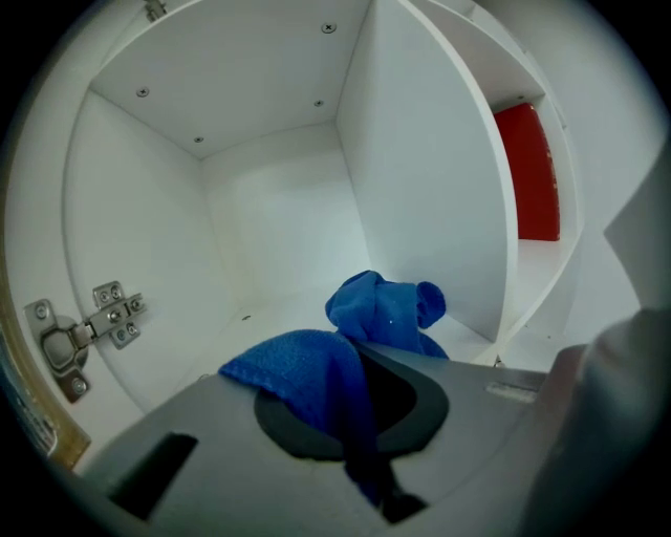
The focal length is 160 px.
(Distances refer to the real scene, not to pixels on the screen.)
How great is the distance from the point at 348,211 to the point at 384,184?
11.1 centimetres

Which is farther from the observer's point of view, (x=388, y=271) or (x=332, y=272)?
(x=332, y=272)

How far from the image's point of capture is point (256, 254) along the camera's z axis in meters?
0.273

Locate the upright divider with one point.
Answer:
(419, 179)

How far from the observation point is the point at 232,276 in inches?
10.62

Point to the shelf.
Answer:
[275,316]

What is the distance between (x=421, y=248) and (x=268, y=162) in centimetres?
29.0

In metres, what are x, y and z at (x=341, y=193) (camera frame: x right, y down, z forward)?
(0.005, -0.137, 0.278)

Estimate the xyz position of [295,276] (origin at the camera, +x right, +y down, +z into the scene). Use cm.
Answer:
(-8.2, 1.7, 29.3)

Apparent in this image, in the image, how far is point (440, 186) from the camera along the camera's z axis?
0.333ft

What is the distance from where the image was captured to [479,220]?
8.1cm

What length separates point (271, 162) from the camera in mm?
246

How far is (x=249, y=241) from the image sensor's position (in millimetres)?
267

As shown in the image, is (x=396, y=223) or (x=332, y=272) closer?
(x=396, y=223)

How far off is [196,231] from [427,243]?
31.1 centimetres

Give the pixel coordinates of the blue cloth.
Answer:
[385,312]

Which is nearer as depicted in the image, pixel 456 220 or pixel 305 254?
pixel 456 220

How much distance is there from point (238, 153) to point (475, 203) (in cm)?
35.9

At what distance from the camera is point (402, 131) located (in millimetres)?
114

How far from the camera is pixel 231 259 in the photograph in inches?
10.40
